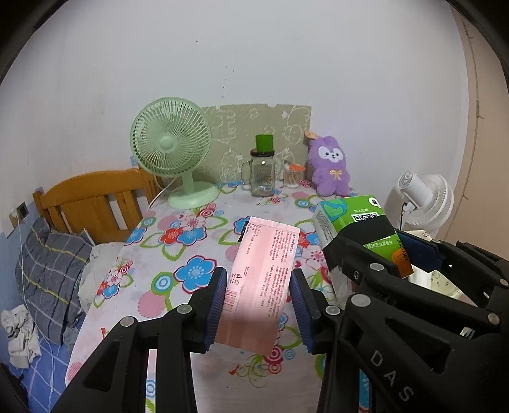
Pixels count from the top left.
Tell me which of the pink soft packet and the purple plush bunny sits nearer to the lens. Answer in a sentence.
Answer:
From the camera's viewpoint, the closer of the pink soft packet and the purple plush bunny is the pink soft packet.
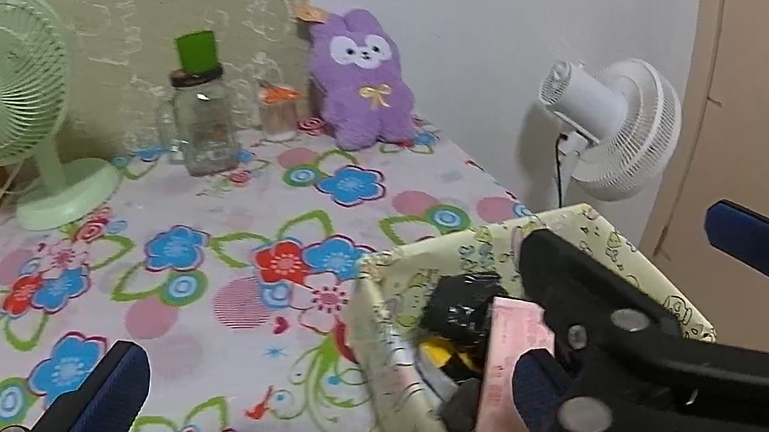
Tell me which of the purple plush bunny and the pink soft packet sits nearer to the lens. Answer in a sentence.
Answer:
From the camera's viewpoint, the closer of the purple plush bunny and the pink soft packet is the pink soft packet.
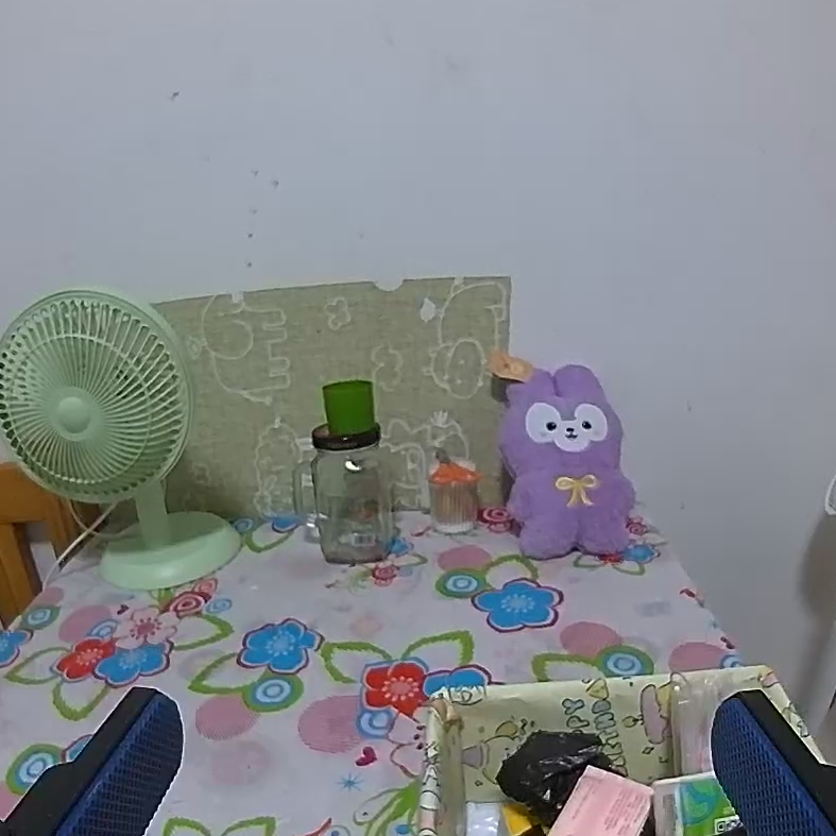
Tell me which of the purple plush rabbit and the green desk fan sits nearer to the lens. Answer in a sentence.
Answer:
From the camera's viewpoint, the closer of the purple plush rabbit and the green desk fan is the green desk fan.
